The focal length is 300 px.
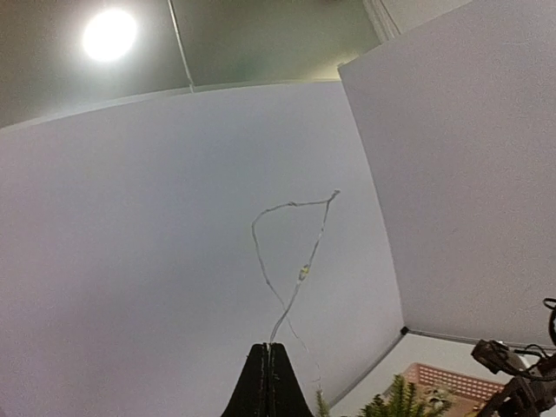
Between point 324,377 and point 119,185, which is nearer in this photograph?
point 119,185

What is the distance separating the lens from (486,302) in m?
0.695

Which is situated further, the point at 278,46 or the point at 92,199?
the point at 278,46

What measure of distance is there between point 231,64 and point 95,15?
389 mm

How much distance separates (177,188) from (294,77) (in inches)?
20.46

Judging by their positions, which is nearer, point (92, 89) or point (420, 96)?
point (92, 89)

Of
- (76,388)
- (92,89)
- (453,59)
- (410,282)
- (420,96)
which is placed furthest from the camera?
(410,282)

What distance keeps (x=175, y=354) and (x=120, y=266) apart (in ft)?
0.703

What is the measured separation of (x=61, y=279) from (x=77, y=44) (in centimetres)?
51.1

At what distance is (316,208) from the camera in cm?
77.7

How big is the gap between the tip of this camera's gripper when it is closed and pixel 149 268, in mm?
499

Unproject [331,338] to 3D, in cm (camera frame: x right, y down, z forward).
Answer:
(17.2, 37.8, 76.1)

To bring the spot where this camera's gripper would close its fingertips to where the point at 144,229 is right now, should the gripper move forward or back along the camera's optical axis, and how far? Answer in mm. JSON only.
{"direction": "forward", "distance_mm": 440}

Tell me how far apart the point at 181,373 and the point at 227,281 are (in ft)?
0.746

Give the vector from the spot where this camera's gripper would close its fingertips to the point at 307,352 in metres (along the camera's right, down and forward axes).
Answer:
(0.100, 0.340, 0.619)

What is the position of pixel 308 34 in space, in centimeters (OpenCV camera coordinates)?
(13.5, -59.1, 91.4)

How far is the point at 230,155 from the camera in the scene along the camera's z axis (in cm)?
65.3

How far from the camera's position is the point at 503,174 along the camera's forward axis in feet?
1.933

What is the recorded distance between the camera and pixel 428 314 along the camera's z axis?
0.877m

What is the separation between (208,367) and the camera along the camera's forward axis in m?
0.564

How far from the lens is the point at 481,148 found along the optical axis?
0.619m

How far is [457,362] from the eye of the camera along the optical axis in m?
0.670

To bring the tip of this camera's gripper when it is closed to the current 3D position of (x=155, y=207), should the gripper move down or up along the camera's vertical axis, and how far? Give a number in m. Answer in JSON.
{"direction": "up", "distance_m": 0.046}

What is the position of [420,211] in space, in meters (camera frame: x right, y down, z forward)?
(0.455, 0.024, 0.822)

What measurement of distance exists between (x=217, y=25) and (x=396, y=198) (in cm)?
74.8

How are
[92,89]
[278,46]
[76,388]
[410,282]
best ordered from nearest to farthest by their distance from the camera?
[76,388] → [92,89] → [278,46] → [410,282]

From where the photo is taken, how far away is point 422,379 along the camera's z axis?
64.6 centimetres
